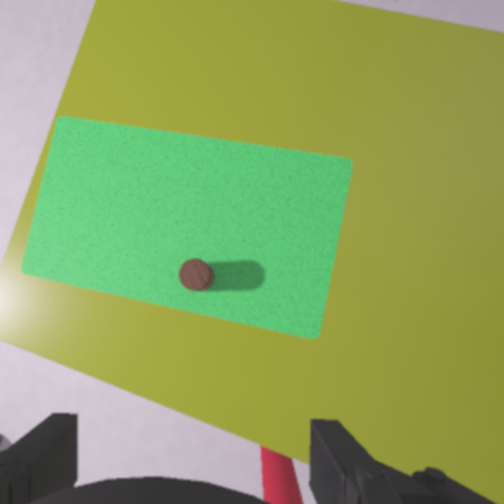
Looking at this frame, how far are the fingertips from point [405, 295]? Round it. Reply in plain English.
Point [405, 295] is 0.38 m away.
Is 0.6 m more than the distance from the fingertips to the cylinder near [196, 275]?
Yes.
Determine the left-right offset of point [36, 351] from the fingertips. Round it. Reply in plain English.
0.24 m to the left to line up with point [36, 351].
How far sideways must you move the gripper to be aligned with point [234, 312]? Round it. Reply in plain English.
Roughly 0.03 m to the right for point [234, 312].
how far ahead along the gripper direction is point [234, 312]
Round it. Reply in plain English.
About 0.31 m.
find the forward offset of point [36, 351] from the fingertips along the approach axis
Round it. Reply in plain English.
0.33 m in the pointing direction.
